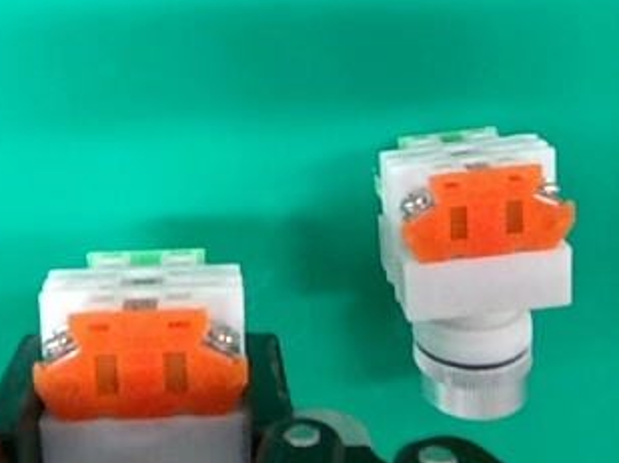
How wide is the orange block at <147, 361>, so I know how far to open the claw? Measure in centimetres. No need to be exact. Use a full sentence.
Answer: The estimated width of the orange block at <147, 361> is 2 centimeters.
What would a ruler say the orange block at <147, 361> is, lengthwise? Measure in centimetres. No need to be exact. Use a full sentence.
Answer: Based on the photo, the length of the orange block at <147, 361> is estimated at 4 centimeters.
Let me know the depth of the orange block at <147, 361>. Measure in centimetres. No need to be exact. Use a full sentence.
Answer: Measured from the camera, the orange block at <147, 361> is 13 centimeters away.
